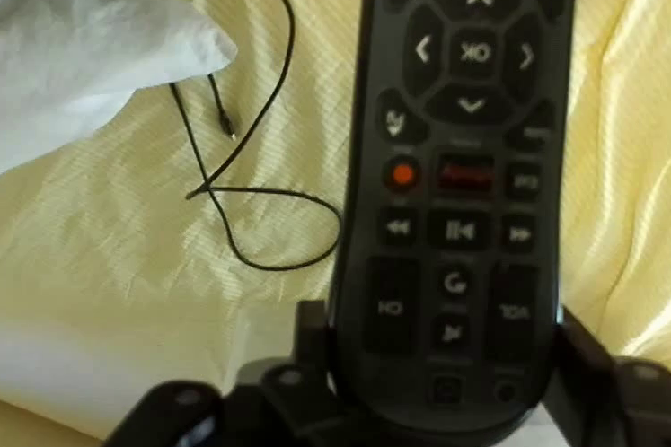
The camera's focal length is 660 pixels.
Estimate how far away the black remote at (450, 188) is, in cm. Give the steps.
Real span ~ 4.4 cm
Opposite edges: (348, 183), (560, 194)
Span in the image = sqrt((560 - 348)**2 + (194 - 183)**2) = 212 px
Depth = focal length * real span / span in the image = 660 * 4.4 / 212 = 13.7 cm
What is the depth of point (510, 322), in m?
0.14
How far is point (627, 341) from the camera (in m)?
0.93
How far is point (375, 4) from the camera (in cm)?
13.8
